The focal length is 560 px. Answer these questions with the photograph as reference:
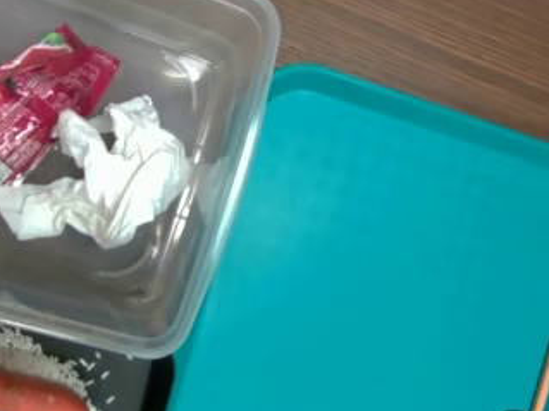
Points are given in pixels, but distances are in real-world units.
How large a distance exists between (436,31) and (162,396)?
31.7 centimetres

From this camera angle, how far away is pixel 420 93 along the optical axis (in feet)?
1.347

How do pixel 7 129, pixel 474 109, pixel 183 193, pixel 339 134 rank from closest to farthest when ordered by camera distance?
pixel 7 129 < pixel 183 193 < pixel 339 134 < pixel 474 109

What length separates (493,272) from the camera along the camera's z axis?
0.427 metres

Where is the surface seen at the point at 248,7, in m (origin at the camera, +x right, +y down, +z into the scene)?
(-0.013, -0.095, 0.274)

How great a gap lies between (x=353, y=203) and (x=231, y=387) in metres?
0.152

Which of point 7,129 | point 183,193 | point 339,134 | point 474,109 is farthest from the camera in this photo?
point 474,109

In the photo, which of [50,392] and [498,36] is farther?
[498,36]

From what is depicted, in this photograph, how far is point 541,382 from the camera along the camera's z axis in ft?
1.430

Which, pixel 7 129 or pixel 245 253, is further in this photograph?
pixel 245 253

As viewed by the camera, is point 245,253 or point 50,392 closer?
point 50,392

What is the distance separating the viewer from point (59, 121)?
30.3 centimetres

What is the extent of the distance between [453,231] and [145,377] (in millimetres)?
241

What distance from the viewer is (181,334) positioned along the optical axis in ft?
0.870

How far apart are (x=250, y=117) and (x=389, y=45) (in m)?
0.175

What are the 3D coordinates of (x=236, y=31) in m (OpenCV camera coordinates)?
(-0.022, -0.096, 0.312)

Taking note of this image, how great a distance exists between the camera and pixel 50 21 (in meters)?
0.337

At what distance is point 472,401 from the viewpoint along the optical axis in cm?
42.5

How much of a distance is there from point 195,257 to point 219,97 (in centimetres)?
12.4

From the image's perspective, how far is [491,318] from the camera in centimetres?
42.7

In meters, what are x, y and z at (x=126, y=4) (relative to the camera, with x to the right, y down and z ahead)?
(-0.091, -0.123, 0.340)

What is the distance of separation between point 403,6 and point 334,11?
51 millimetres

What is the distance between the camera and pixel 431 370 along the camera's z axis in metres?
0.415
